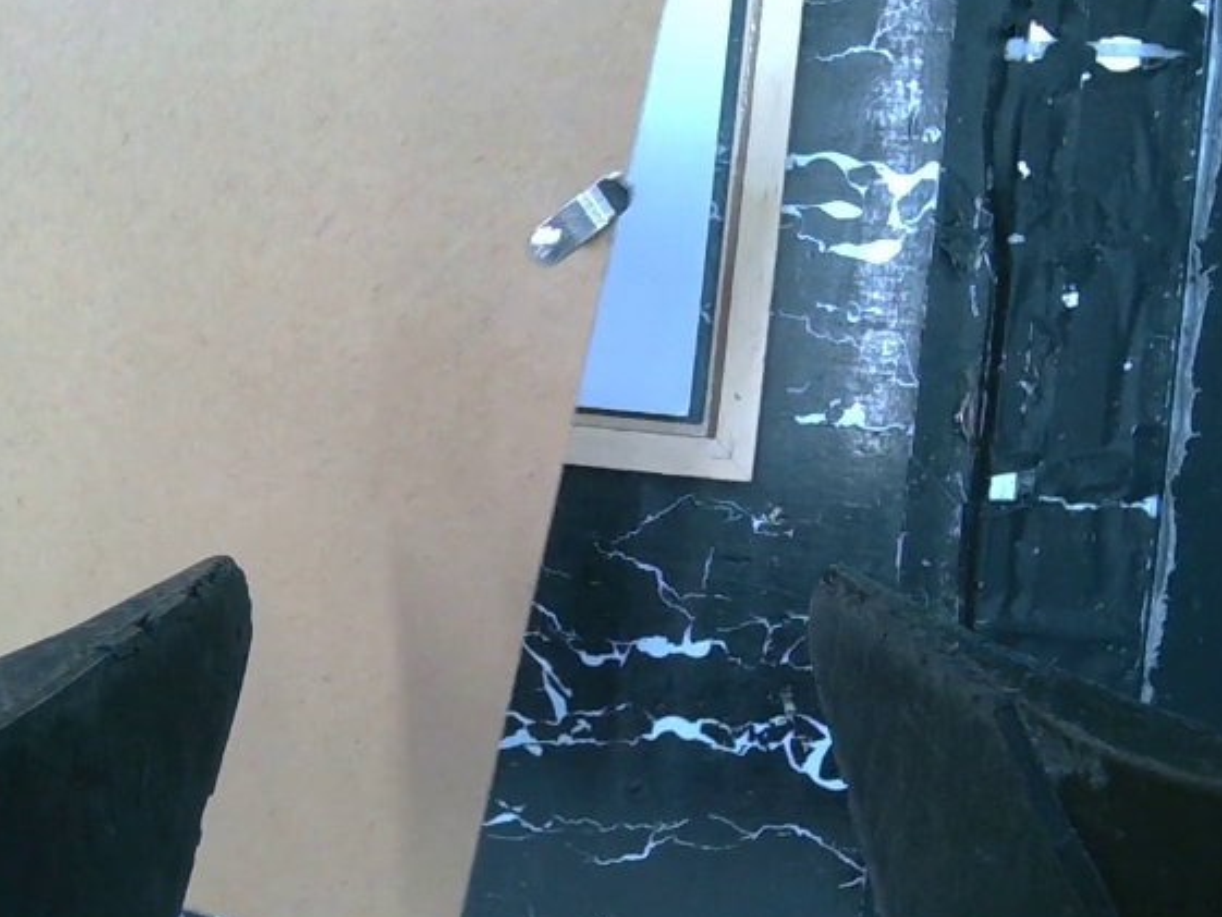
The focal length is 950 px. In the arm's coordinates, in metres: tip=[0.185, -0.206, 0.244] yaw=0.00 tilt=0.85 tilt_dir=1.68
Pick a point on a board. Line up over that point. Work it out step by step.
Board: at (114, 264)
Spot straight below the gripper: (602, 493)
Error right in the image ≈ -0.094 m
Error up in the image ≈ 0.060 m
Image right, in the arm's axes = (cos(yaw), sin(yaw)) = (cos(0.00), sin(0.00)) = (1.000, 0.000)
Image up, in the arm's axes = (-sin(yaw), cos(yaw)) = (0.000, 1.000)
Move = error right × image right + error up × image up = -0.094 × (1.000, 0.000) + 0.060 × (0.000, 1.000) = (-0.094, 0.060) m
Target = tip + move = (0.185, -0.206) + (-0.094, 0.060) = (0.091, -0.146) m
Length of the move = √((-0.094)² + 0.060²) = 0.112 m
Lined up already (within 0.02 m)? 0.112 ≥ 0.02, so no
